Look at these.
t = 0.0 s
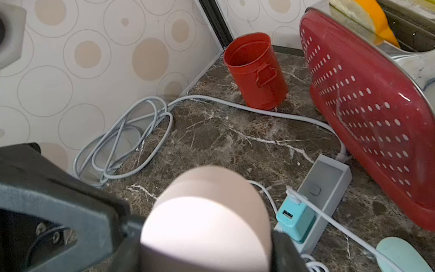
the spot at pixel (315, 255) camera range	398mm
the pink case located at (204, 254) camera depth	89mm
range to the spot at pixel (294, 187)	461mm
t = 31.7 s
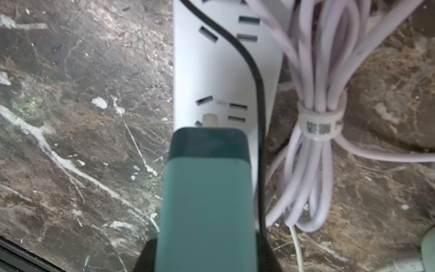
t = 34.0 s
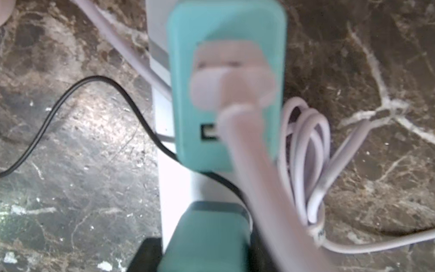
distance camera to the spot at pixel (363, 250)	190mm
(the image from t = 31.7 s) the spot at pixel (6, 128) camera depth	198mm
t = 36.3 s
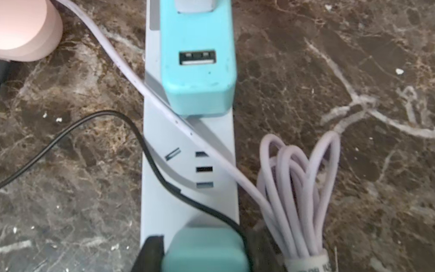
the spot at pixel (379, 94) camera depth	171mm
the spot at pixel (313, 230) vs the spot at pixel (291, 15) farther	the spot at pixel (291, 15)
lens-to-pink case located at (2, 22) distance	147mm
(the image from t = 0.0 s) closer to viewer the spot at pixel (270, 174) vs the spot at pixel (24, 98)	the spot at pixel (270, 174)
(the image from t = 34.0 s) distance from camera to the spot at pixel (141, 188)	172mm
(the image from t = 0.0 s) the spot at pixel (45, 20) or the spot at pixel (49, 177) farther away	the spot at pixel (45, 20)
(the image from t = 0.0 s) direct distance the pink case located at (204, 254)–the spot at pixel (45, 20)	620mm
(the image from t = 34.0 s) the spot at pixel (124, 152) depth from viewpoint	161mm
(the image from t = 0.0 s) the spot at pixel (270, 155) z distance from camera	513mm
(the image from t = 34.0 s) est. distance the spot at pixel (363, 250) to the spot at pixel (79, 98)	185mm
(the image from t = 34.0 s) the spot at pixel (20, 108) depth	149mm
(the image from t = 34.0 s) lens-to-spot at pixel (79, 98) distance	146mm
